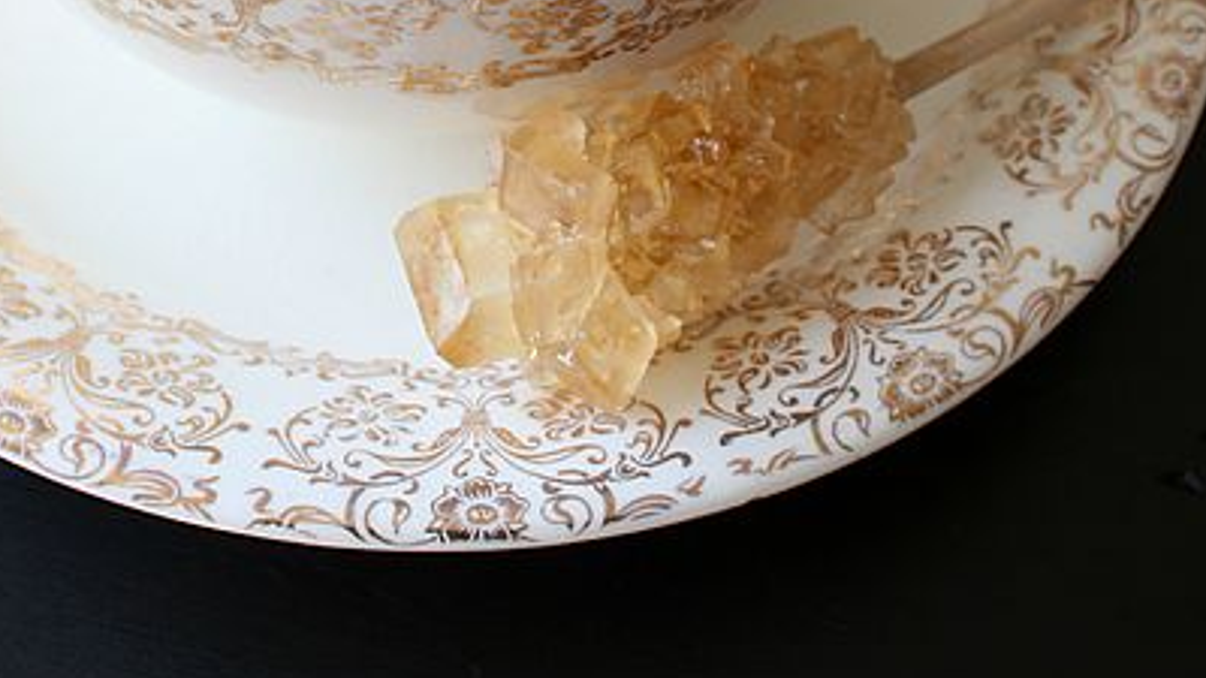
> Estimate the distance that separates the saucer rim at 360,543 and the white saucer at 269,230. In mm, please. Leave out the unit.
36
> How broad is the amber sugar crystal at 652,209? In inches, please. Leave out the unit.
0.8
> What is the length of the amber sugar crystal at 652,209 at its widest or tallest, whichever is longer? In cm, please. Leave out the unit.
4.4
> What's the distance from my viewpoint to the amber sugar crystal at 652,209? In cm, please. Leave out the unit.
29.6
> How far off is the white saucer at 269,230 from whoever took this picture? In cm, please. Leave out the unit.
31.2
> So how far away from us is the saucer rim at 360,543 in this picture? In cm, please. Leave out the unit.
28.6
